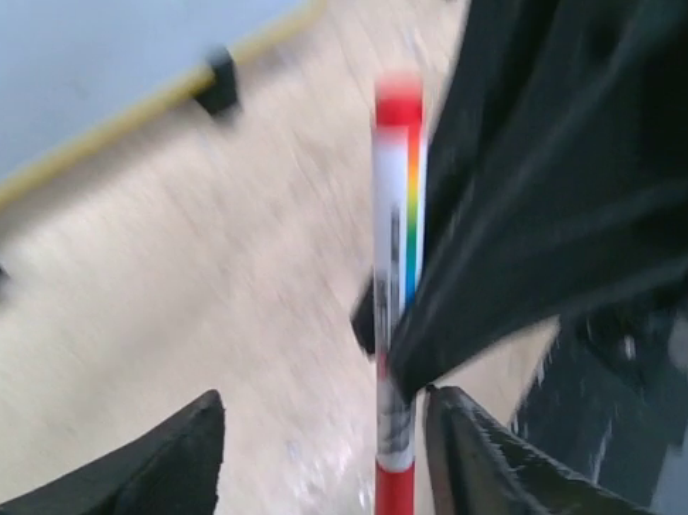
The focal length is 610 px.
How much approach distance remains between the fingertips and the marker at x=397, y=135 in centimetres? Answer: 1.6 cm
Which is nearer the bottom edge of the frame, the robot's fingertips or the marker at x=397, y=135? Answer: the robot's fingertips
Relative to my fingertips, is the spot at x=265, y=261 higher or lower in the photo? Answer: higher
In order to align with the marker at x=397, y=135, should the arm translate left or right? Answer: right
